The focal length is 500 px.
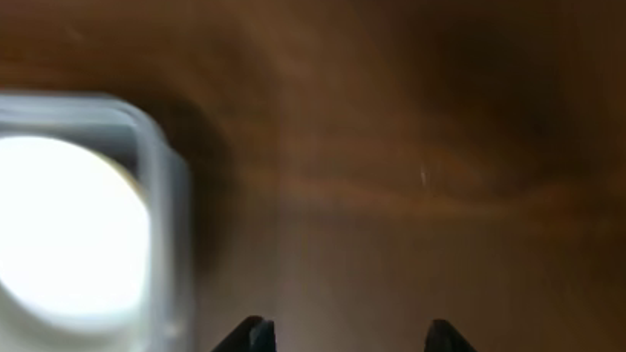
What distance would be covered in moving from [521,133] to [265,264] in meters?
0.16

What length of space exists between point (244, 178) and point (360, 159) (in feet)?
0.22

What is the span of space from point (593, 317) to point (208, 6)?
0.28 meters

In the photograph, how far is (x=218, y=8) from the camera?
287mm

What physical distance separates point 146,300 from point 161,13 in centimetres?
16.1

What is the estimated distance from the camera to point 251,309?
0.914ft

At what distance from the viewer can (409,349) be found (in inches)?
10.83

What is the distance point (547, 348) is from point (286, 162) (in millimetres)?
181

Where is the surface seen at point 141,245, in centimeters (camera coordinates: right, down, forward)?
(-9.0, 3.7, 26.9)

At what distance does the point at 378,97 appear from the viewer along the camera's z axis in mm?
283

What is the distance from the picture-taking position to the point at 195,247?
281 millimetres

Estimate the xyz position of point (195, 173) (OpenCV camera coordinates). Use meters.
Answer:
(-0.066, -0.001, 0.283)

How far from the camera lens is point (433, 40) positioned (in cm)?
28.3

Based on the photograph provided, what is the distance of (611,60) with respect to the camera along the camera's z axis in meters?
0.28

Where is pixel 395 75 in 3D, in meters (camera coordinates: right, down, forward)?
(0.048, -0.057, 0.283)

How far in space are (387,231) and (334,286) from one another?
0.04m

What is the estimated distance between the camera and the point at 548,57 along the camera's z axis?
28.1cm

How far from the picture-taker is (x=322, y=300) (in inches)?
10.94
